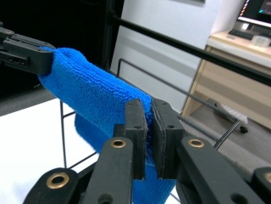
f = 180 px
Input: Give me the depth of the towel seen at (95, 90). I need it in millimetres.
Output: Its depth is about 132 mm.
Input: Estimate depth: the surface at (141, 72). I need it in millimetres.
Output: Its depth is about 1728 mm.
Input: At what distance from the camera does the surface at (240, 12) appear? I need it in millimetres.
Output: Depth: 1414 mm.
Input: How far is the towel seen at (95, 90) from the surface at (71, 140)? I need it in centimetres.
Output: 38.5 cm or so.
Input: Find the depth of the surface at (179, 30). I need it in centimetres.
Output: 132.0 cm, roughly.
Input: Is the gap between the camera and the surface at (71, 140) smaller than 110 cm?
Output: Yes
